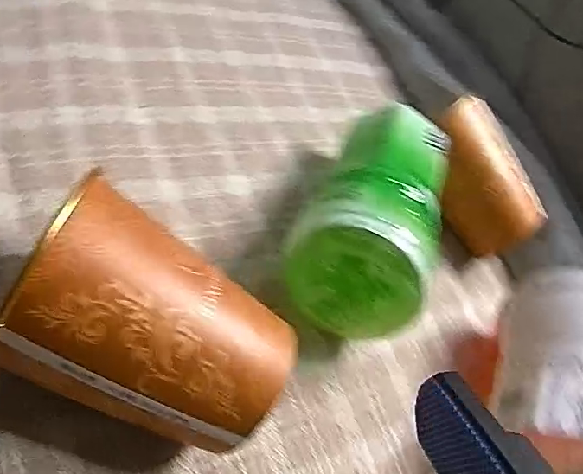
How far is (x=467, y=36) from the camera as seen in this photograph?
406 millimetres

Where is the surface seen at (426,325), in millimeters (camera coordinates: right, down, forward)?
(74, 48, 281)

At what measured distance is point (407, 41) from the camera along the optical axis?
15.82 inches

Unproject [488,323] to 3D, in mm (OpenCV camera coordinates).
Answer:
(121, 52, 307)

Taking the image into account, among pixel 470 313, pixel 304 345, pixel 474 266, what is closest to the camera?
pixel 304 345

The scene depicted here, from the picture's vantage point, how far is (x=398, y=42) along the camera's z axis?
1.329 feet

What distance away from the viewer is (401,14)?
41.2 cm

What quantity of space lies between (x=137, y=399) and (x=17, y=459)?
54 millimetres

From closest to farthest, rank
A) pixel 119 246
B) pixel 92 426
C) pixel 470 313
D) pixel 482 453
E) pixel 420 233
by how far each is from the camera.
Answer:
pixel 482 453
pixel 119 246
pixel 92 426
pixel 420 233
pixel 470 313

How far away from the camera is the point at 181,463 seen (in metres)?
0.180

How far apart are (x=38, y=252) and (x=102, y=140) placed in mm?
127

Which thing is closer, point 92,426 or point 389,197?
point 92,426

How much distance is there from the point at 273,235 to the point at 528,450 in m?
0.191

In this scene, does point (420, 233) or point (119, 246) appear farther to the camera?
point (420, 233)

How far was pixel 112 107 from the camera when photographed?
0.254m

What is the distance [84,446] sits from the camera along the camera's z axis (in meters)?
0.165

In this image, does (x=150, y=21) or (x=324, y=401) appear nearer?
(x=324, y=401)

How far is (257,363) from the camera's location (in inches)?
6.20

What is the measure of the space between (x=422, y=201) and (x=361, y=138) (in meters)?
0.058

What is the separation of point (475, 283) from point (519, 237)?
42mm

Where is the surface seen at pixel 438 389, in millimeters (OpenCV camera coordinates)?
(32, 32, 106)

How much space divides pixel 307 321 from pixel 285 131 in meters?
0.122

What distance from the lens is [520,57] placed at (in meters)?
0.371
